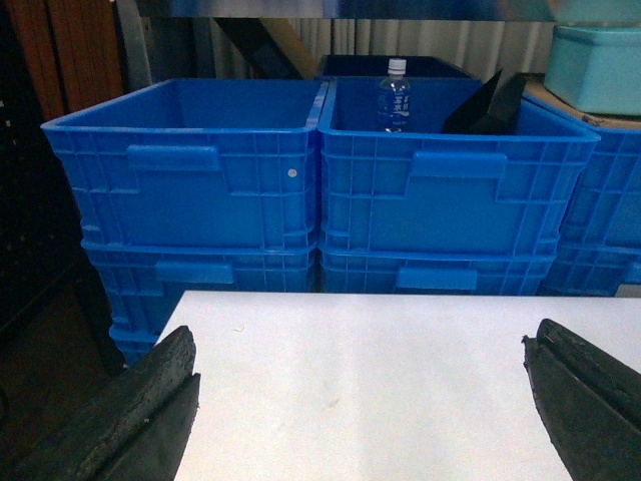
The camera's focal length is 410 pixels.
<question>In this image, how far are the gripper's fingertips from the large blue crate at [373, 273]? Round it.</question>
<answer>The gap is 44 centimeters.</answer>
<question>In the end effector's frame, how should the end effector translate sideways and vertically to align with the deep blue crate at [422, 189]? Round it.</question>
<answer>The sideways and vertical offset from the gripper's axis to the deep blue crate at [422, 189] is 10 centimeters right and 11 centimeters down.</answer>
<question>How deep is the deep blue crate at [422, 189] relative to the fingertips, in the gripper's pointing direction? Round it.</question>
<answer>About 37 centimeters, forward only.</answer>
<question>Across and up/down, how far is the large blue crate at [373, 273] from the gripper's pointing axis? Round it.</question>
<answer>Move the gripper 5 centimeters right and 23 centimeters down.</answer>
